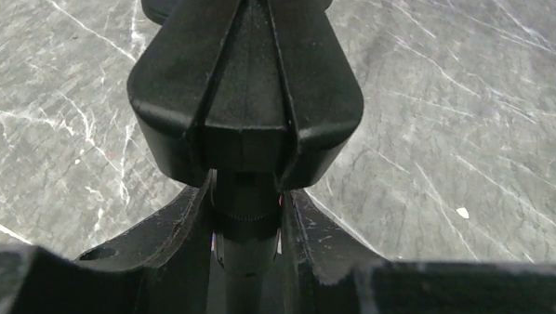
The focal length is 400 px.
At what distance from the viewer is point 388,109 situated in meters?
0.383

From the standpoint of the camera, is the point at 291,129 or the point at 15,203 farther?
the point at 15,203

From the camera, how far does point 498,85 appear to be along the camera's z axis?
419 millimetres

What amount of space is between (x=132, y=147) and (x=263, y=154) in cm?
28.3

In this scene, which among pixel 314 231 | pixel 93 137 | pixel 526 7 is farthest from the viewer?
pixel 526 7

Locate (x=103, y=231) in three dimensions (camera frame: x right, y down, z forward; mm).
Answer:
(-123, 52, 281)

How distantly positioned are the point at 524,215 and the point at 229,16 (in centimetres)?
32.2

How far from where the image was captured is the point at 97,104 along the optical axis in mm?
358

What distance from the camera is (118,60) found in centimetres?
40.0

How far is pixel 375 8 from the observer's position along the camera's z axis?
1.643ft

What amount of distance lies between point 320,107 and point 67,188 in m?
0.288

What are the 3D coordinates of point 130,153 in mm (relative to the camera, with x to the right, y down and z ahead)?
(-121, -3, 326)

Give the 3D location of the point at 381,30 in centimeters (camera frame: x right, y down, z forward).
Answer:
(12.3, -15.1, 47.0)

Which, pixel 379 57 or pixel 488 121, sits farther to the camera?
pixel 379 57

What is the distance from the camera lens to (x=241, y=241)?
12.5 centimetres

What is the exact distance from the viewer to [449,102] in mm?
397

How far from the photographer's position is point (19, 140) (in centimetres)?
32.6

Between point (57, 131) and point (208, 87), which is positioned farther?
point (57, 131)

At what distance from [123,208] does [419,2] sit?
0.447 metres

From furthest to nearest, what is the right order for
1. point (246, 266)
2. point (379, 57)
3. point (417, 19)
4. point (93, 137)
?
point (417, 19), point (379, 57), point (93, 137), point (246, 266)

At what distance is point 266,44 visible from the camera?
0.251ft

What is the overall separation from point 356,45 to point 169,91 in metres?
0.413

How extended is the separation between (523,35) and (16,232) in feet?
1.852
